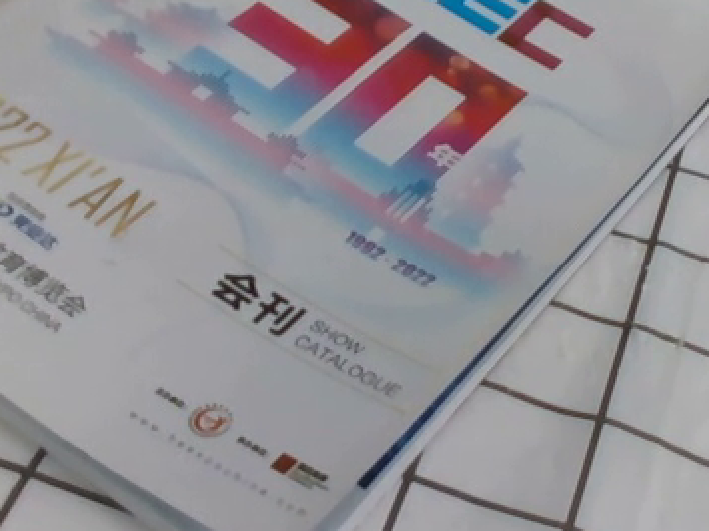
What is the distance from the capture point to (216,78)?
425mm

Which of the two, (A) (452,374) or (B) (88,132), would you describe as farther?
(B) (88,132)

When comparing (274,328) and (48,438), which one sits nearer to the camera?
(48,438)

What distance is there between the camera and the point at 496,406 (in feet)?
1.197

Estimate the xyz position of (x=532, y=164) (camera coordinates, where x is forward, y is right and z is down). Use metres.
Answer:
(0.417, 0.061, -0.035)

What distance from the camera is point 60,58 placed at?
16.62 inches

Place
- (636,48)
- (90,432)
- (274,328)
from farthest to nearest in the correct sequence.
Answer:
1. (636,48)
2. (274,328)
3. (90,432)

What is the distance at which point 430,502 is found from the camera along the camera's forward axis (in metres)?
0.341

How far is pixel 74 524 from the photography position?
12.84 inches

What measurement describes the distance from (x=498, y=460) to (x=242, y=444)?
0.076 metres

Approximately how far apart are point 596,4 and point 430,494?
8.90 inches

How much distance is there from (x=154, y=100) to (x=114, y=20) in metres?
0.041

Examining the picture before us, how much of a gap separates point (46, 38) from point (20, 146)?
50 millimetres

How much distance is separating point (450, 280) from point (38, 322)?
12.2cm

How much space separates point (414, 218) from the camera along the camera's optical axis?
396 mm

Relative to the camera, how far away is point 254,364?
352 mm

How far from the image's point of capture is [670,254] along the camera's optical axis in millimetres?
409

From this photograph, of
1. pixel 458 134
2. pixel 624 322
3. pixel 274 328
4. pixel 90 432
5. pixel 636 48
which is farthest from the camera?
pixel 636 48

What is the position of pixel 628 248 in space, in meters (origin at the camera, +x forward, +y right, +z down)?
(0.409, 0.093, -0.006)

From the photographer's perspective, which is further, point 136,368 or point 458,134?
point 458,134

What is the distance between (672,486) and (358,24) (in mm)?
205

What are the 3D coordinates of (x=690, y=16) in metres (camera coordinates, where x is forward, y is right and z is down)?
(0.479, 0.133, -0.099)

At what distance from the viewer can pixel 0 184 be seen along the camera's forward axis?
38.5 cm
